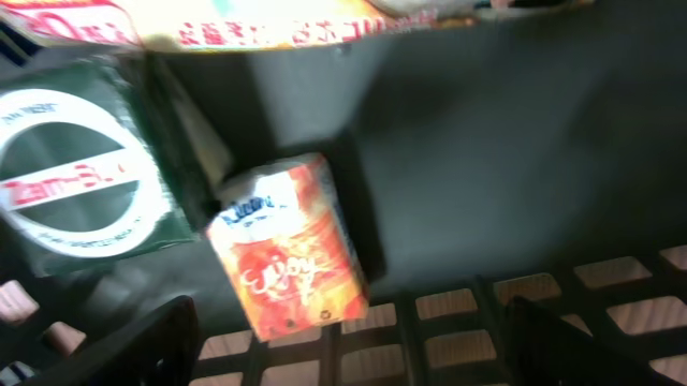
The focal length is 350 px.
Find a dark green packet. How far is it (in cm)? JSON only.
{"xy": [108, 198], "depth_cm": 11.0}
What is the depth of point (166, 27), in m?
0.10
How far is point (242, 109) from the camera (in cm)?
14.8
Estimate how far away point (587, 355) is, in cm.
6.6
